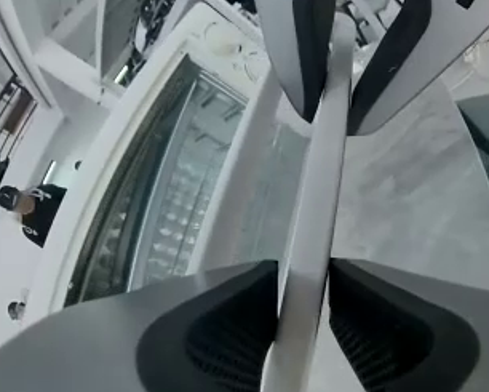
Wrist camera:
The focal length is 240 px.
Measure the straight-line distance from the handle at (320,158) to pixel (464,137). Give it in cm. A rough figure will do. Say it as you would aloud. twenty centimetres
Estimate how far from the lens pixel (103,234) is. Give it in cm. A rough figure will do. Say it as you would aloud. twenty-two centimetres
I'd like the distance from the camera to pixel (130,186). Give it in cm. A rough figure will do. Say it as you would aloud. twenty-four centimetres
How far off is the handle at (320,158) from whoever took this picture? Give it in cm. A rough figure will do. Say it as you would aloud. ten centimetres
